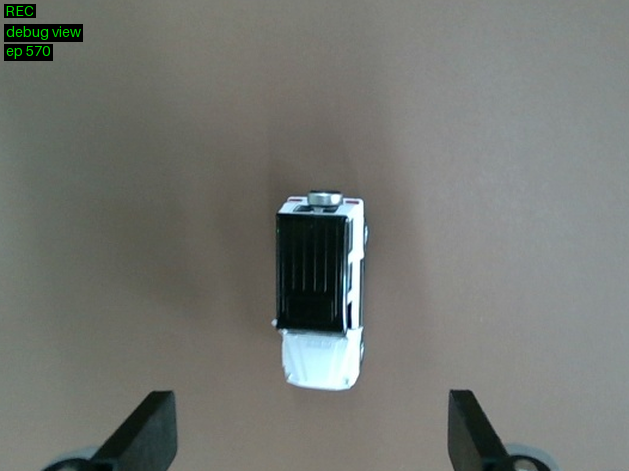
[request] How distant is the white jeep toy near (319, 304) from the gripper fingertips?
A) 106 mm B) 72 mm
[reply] A
